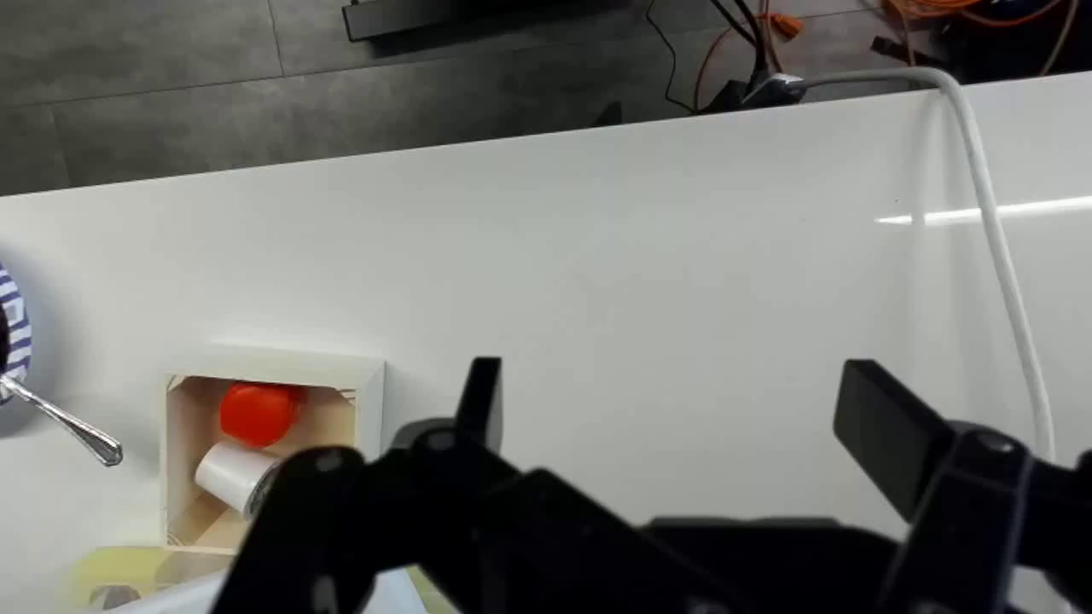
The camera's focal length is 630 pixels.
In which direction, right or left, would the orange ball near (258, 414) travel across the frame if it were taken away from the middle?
Left
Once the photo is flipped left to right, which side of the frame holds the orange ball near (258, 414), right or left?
Right
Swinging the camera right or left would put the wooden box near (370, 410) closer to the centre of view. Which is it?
Left
